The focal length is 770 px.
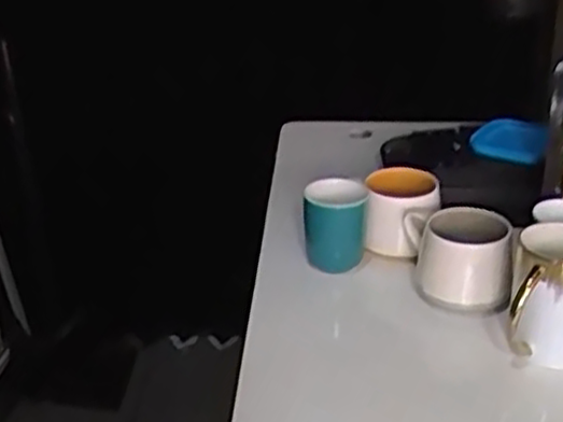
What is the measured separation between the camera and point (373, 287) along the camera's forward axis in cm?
78.7

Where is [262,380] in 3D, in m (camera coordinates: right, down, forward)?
(-0.023, 0.206, 0.941)

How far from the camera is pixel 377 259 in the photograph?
31.48 inches

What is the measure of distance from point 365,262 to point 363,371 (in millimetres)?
118

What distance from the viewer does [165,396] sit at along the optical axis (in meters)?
1.86

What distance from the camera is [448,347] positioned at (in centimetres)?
72.3

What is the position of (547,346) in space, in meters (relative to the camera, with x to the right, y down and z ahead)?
(0.222, 0.113, 0.647)

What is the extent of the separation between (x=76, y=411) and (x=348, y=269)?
1.26 m

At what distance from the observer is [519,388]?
0.68m

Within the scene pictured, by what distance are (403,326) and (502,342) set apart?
0.358ft

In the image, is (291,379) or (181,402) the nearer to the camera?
(291,379)

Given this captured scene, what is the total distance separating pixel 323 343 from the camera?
2.832 feet

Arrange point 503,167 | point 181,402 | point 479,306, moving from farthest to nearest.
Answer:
point 181,402
point 503,167
point 479,306

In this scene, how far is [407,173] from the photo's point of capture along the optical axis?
32.37 inches

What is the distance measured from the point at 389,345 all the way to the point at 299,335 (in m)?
0.14

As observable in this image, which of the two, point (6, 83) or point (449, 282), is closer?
point (449, 282)

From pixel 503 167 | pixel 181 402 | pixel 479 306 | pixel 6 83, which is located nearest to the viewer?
pixel 479 306

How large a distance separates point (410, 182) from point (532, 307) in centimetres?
23.4

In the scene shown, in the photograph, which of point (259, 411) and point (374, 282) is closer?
point (374, 282)

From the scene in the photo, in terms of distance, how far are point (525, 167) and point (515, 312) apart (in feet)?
0.97

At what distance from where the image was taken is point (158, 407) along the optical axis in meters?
1.83

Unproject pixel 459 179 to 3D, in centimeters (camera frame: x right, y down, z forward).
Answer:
(21.2, -3.8, 92.5)

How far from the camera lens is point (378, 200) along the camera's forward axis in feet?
2.60
